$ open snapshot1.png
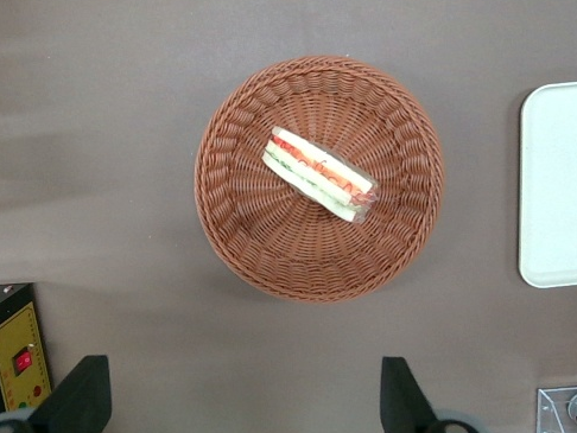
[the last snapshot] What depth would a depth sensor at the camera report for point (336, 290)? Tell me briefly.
Along the camera's viewing axis, point (336, 290) is 58.2 cm out.

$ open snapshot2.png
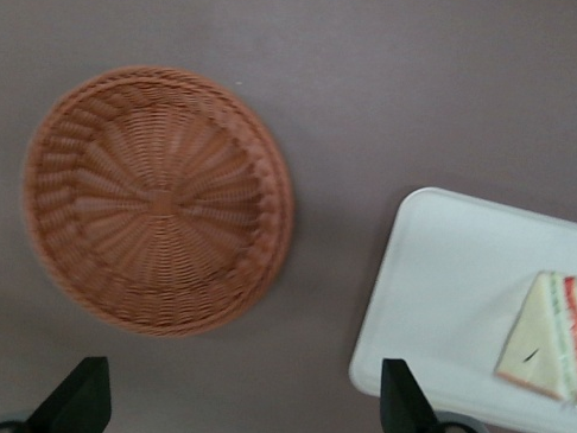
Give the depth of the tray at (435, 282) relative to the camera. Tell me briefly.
The tray at (435, 282) is at a depth of 54.9 cm.

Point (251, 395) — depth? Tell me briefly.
Along the camera's viewing axis, point (251, 395) is 59.1 cm out.

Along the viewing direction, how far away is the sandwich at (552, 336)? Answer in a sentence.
Looking through the camera, the sandwich at (552, 336) is about 49.4 cm away.

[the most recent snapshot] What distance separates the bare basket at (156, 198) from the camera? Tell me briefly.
The depth of the bare basket at (156, 198) is 52.9 cm.

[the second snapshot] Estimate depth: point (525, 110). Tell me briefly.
Point (525, 110) appears at a camera distance of 50.7 cm.

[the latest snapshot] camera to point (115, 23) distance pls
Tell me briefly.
Point (115, 23) appears at a camera distance of 50.3 cm.

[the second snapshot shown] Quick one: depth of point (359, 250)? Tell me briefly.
Looking through the camera, point (359, 250) is about 54.6 cm away.

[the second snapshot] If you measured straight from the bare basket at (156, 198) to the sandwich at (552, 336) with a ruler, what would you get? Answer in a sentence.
The real-world distance between the bare basket at (156, 198) and the sandwich at (552, 336) is approximately 46.2 cm.

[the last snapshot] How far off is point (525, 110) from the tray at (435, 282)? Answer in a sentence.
The vector from the tray at (435, 282) to point (525, 110) has a length of 21.8 cm.

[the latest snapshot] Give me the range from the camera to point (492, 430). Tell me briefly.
Point (492, 430) has a depth from the camera of 58.8 cm.

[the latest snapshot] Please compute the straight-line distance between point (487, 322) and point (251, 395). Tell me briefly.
The distance separating point (487, 322) and point (251, 395) is roughly 30.8 cm.

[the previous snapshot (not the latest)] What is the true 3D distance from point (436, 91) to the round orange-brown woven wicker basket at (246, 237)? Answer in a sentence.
The vector from point (436, 91) to the round orange-brown woven wicker basket at (246, 237) has a length of 30.2 cm.

